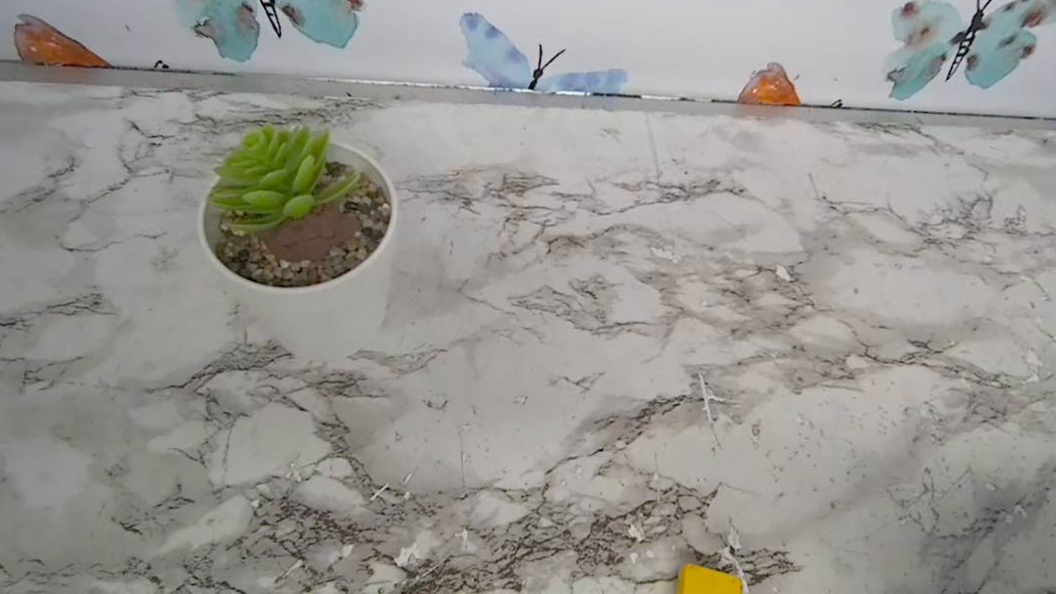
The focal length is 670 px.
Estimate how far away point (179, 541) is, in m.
0.323
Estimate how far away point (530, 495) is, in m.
0.361
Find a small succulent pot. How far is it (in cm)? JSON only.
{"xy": [324, 319], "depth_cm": 33.5}
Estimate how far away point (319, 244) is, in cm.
32.3
